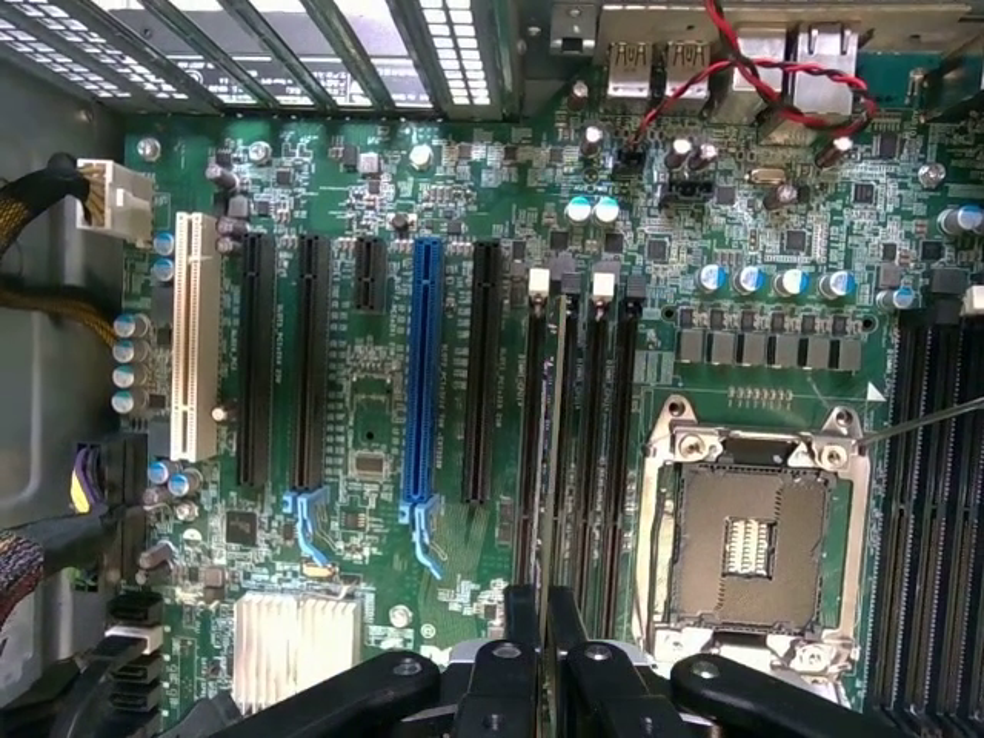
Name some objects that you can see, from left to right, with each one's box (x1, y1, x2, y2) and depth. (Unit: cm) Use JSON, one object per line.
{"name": "white power connector", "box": [75, 158, 155, 248], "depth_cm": 20.3}
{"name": "green motherboard", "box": [125, 55, 982, 723], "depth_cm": 20.6}
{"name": "white expansion slot", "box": [171, 212, 221, 461], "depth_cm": 20.5}
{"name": "black memory slot", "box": [237, 234, 277, 486], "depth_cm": 20.9}
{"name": "black memory slot", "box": [291, 235, 331, 490], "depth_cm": 20.9}
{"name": "black expansion slot", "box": [354, 237, 387, 312], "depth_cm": 20.8}
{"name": "blue expansion slot", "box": [400, 237, 444, 578], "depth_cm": 20.8}
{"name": "black memory slot", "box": [463, 240, 503, 504], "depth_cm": 20.5}
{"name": "black memory slot", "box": [514, 301, 546, 584], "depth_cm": 21.3}
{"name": "black memory slot", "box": [550, 295, 580, 584], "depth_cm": 21.1}
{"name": "black memory slot", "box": [572, 304, 609, 618], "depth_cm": 21.0}
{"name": "black memory slot", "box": [598, 300, 643, 638], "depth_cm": 20.9}
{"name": "black expansion slot", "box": [867, 314, 984, 736], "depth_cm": 20.6}
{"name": "black memory slot", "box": [869, 315, 930, 709], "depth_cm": 20.2}
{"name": "black memory slot", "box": [903, 326, 961, 706], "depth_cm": 20.1}
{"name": "black memory slot", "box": [932, 327, 984, 713], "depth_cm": 20.5}

